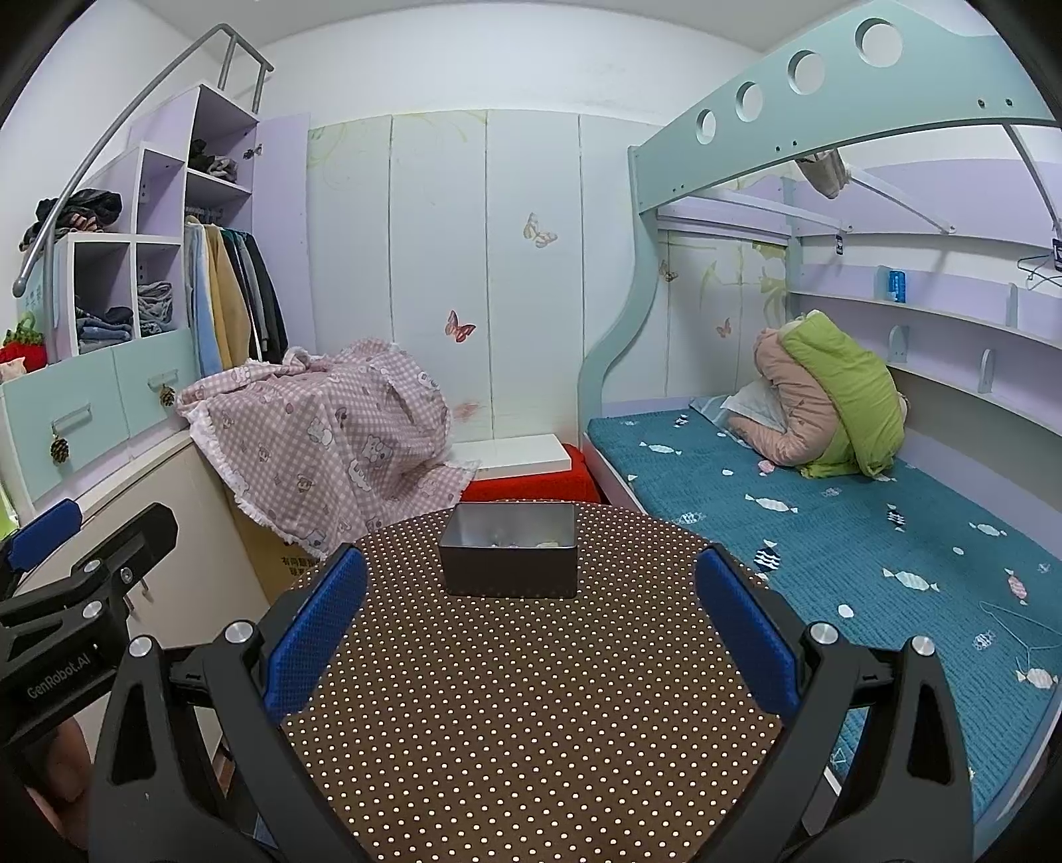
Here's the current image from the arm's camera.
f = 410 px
- Ignore everything else; how wide is the dark rectangular metal tin at (508, 551)? [centimeters]
- approximately 14.0 centimeters
- Depth to the round desk at (531, 698), please. [centimeters]
- approximately 28.9 centimeters
